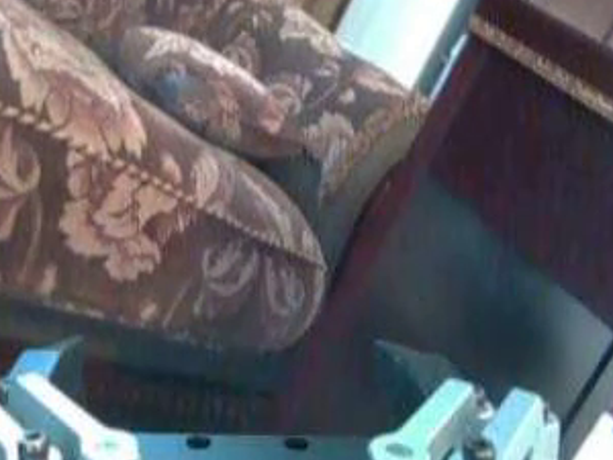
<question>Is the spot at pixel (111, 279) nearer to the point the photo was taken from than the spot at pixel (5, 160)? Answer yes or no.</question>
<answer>no</answer>
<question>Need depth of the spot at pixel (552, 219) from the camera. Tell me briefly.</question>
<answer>Somewhere near 27.6 inches.</answer>
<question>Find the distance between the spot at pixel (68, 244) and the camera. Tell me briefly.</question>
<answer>33.0 inches, roughly.</answer>
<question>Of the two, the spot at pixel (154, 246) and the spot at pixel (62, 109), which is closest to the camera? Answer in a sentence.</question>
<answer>The spot at pixel (62, 109) is the nearer one.</answer>
